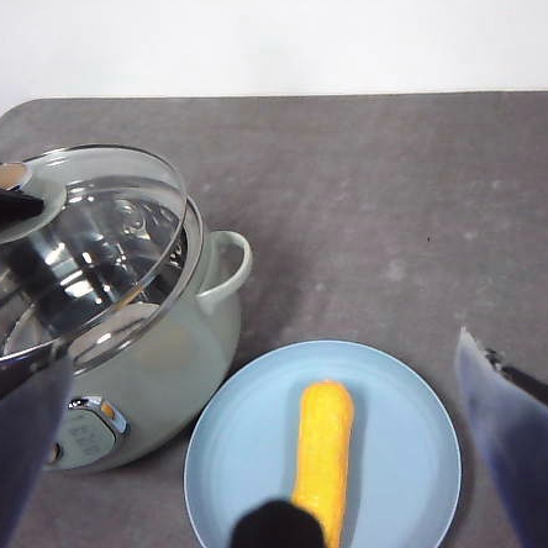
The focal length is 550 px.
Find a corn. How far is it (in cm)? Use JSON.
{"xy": [326, 402], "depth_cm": 41.1}
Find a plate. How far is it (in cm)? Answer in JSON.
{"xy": [405, 468], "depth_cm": 40.0}
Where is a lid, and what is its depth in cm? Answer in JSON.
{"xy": [5, 295], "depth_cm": 48.0}
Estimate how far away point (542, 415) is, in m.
0.10
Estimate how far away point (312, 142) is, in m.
0.73
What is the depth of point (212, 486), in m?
0.42
